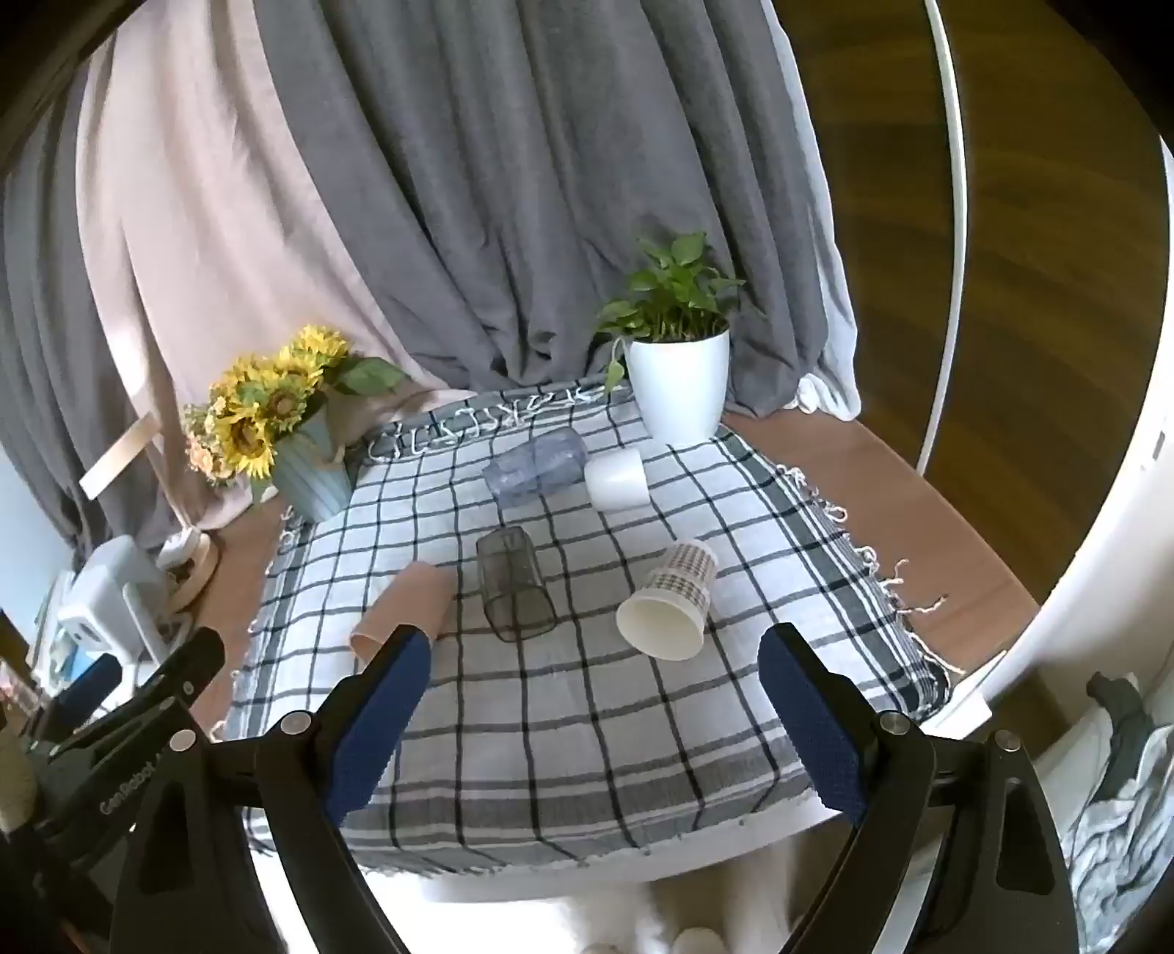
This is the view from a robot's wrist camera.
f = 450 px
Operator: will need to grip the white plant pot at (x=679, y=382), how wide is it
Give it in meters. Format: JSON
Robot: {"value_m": 0.12}
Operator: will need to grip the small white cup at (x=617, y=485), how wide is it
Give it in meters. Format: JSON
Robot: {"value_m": 0.06}
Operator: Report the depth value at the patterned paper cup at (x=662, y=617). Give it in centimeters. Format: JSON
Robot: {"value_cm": 34}
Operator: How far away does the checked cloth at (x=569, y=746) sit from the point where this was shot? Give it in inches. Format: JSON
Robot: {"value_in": 13}
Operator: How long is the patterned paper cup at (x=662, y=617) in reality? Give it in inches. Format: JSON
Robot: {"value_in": 4}
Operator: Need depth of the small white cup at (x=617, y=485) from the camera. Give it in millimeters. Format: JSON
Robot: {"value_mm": 488}
